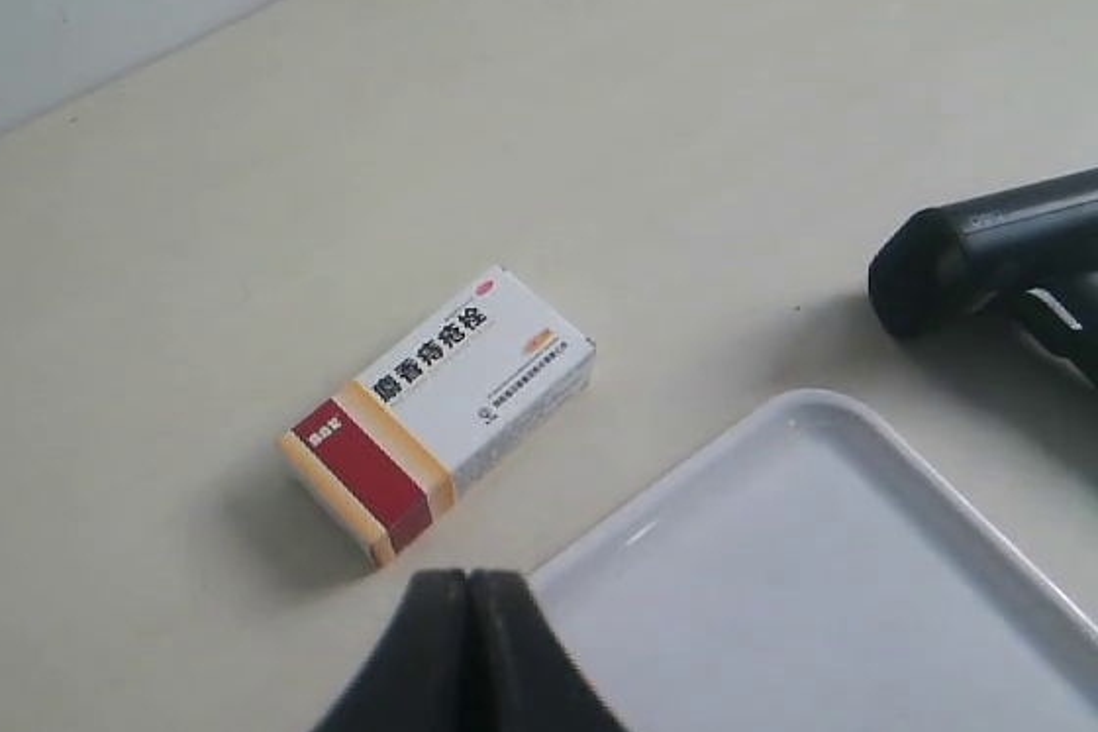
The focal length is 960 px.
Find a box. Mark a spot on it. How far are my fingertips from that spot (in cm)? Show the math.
Where the fingertips would meet: at (480, 641), depth ~ 12.0 cm
Box: at (395, 448), depth ~ 37.5 cm
Forward = object depth - fingertip depth = 37.5 - 12.0 = 25.5 cm
Right of the fingertips ~ -3.0 cm
Down from the fingertips ~ -0.7 cm
Straight-line distance = sqrt(forward**2 + right**2 + down**2) = sqrt(25.5**2 + (-3.0)**2 + (-0.7)**2) = 25.7 cm
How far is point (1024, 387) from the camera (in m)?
0.41
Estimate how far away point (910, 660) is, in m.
0.36
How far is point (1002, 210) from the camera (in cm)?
37.8
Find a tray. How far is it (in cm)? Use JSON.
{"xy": [816, 634], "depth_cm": 36.5}
